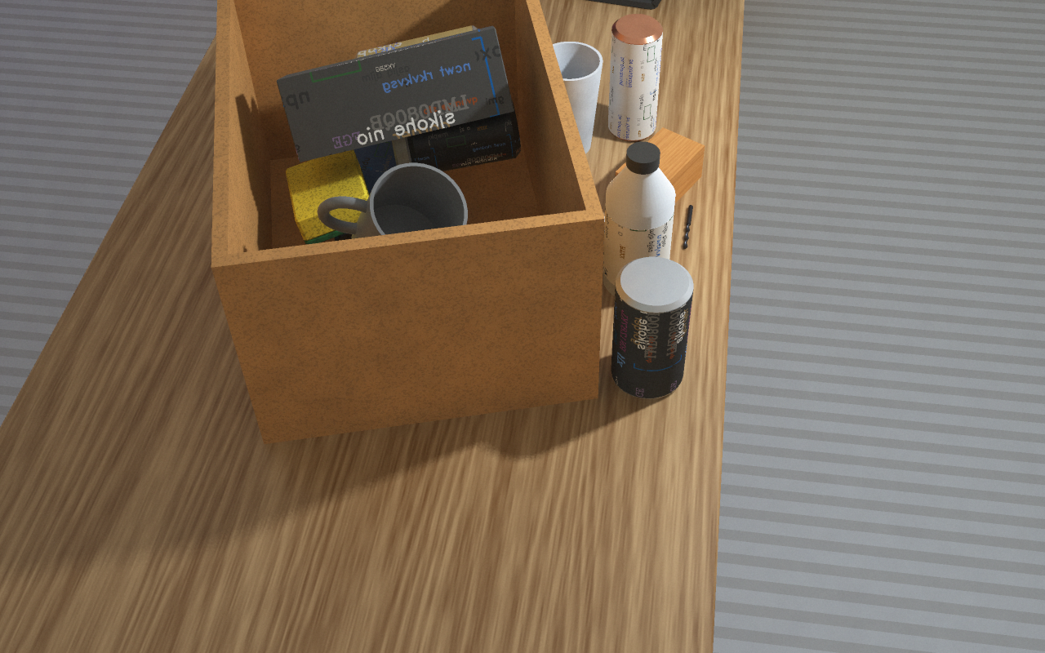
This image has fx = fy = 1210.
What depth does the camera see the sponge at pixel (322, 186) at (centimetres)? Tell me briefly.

It's 113.3 cm away.

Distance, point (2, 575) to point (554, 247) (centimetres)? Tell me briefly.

Straight line: 52.1 cm.

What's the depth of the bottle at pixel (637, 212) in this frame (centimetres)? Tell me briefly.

The depth is 109.4 cm.

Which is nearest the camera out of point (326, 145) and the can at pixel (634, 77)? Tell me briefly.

Point (326, 145), by the look of it.

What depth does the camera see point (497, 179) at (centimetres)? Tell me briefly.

Close to 129.8 cm.

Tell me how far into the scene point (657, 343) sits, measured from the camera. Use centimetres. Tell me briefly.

Its depth is about 103.5 cm.

